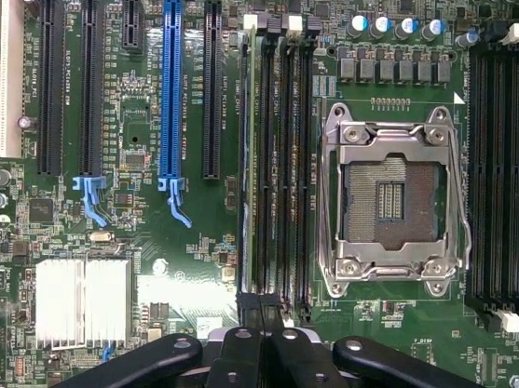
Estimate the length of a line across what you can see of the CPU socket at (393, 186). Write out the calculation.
Actual span ≈ 8.3 cm
Edges: (393, 123), (393, 279)
Span in the image = 279 − 123 = 156 px
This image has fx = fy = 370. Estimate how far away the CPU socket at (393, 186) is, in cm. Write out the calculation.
Depth = focal length × actual span ÷ span in the image = 370 × 8.3 ÷ 156 = 19.7 cm
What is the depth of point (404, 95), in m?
0.20
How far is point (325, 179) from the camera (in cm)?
19.3
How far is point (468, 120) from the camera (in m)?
0.20
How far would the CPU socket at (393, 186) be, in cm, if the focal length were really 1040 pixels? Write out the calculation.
Depth = focal length × actual span ÷ span in the image = 1040 × 8.3 ÷ 156 = 55.3 cm
